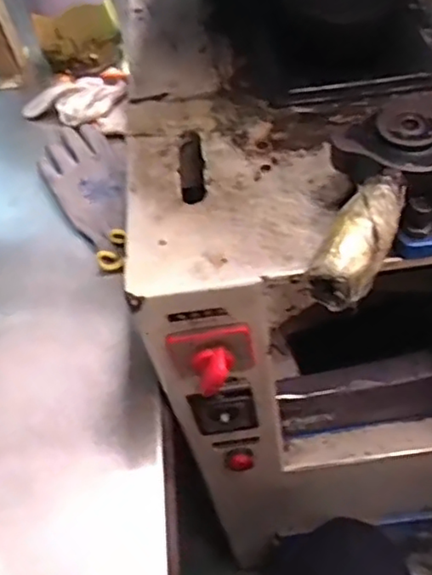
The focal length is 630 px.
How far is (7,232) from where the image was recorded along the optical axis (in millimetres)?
708

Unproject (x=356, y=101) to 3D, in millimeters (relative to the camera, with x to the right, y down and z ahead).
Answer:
(117, -155, 516)

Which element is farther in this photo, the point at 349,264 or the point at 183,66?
the point at 183,66

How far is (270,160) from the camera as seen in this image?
0.490 meters

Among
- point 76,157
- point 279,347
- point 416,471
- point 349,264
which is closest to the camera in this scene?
point 349,264

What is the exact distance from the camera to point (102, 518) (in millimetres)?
507

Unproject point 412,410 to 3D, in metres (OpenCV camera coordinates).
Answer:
(0.228, 0.142, 0.735)

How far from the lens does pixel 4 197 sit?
73.7 centimetres

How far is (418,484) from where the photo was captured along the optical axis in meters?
0.906

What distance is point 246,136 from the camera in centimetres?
51.2

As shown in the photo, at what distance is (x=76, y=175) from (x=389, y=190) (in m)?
0.432

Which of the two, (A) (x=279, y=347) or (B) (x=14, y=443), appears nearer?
(B) (x=14, y=443)

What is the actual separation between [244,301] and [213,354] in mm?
52

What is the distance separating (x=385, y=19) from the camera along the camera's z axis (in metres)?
0.570

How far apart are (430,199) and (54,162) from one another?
0.464m

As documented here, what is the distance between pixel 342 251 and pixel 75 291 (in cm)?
36.1

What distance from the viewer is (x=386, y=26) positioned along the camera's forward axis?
0.572m

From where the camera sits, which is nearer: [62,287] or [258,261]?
[258,261]

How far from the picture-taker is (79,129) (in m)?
0.757

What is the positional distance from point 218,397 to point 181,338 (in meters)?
0.116

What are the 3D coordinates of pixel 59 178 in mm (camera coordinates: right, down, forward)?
(-173, -121, 705)

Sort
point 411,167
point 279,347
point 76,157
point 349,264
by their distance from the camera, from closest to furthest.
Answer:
point 349,264, point 411,167, point 76,157, point 279,347

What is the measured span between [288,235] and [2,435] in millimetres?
301
